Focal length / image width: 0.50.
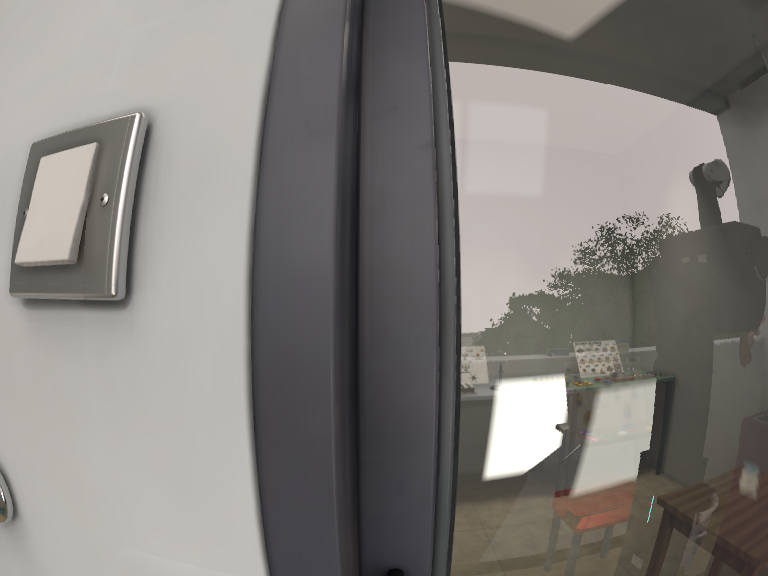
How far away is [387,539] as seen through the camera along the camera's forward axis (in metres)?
0.195

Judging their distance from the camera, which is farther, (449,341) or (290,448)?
(449,341)

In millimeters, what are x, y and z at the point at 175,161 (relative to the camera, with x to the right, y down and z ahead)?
(-91, -55, 144)

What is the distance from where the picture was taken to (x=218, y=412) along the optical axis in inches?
5.38

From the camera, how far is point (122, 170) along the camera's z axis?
0.437 ft

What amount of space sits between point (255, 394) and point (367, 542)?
13.0 cm

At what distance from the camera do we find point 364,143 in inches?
8.36

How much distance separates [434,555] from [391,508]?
0.051 m

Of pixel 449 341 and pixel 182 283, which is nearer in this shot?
pixel 182 283

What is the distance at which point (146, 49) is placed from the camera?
15.0cm

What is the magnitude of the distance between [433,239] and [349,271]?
0.049 metres

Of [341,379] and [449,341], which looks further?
[449,341]

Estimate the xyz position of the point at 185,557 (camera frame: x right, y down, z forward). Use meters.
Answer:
(-0.093, 0.126, 0.131)

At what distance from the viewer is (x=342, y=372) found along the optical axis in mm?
164

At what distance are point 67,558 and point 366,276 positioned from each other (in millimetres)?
256

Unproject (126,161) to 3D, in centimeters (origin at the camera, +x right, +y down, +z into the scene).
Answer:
(-11.2, -5.5, 13.4)

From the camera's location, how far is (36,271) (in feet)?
0.428

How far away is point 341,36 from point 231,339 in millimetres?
144

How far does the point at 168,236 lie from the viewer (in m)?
0.142

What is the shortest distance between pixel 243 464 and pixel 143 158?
0.141 meters

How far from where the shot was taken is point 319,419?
0.457ft
